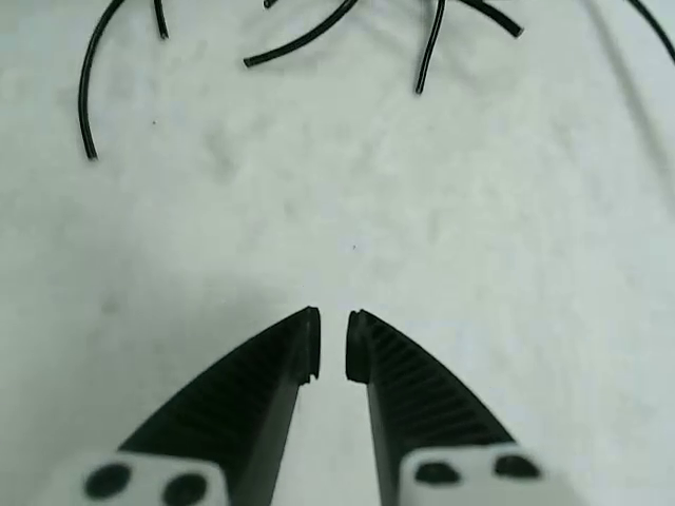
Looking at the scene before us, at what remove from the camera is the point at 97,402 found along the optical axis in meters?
0.188

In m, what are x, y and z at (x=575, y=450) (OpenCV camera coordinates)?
(0.089, 0.074, 0.175)

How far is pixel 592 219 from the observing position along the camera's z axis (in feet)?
0.665

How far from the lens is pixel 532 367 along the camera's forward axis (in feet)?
0.607

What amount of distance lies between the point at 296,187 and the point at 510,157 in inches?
3.78

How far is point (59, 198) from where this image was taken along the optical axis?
21.7cm

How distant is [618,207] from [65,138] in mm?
251

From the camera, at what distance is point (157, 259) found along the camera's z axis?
205mm

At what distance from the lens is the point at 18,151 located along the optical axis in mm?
227

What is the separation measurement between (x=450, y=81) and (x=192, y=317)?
16.0 cm

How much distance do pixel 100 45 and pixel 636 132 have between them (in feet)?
0.858

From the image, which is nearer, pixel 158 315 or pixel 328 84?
pixel 158 315

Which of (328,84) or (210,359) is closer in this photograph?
(210,359)

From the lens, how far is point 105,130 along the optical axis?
22.8 centimetres

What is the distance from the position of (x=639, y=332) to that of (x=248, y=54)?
8.37 inches

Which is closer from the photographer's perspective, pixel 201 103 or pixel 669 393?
pixel 669 393

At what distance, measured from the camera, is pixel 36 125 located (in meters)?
0.232

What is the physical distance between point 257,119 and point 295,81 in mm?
27

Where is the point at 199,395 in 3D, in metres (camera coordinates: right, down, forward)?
(-0.026, 0.030, 0.096)

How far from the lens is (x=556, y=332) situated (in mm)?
189

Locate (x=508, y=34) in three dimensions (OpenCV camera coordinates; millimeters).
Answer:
(87, -104, 236)
